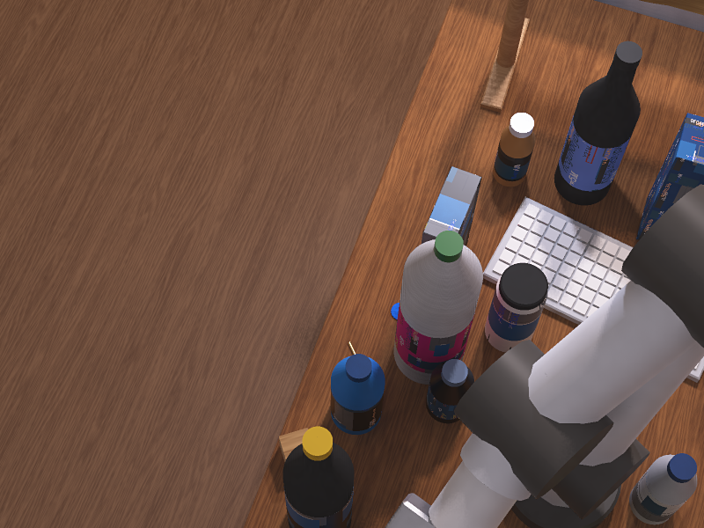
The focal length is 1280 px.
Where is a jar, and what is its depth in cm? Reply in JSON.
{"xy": [516, 306], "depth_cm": 149.1}
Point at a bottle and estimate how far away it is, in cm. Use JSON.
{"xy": [663, 488], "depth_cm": 142.6}
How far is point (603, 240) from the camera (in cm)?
167.0
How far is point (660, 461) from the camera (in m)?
1.441
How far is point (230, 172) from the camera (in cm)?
261.0
